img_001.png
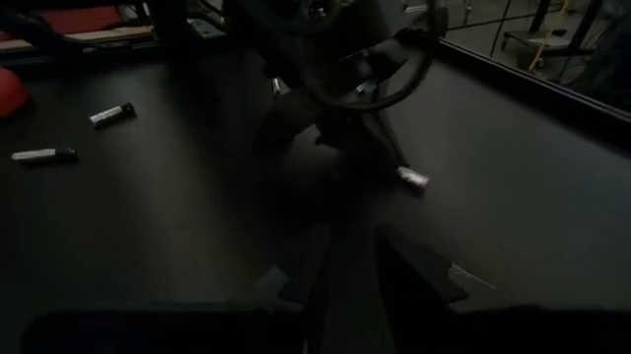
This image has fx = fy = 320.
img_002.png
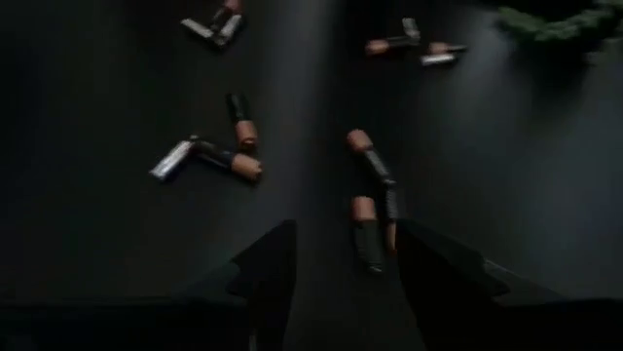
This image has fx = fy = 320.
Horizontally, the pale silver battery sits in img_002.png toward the left.
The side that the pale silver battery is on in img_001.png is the right.
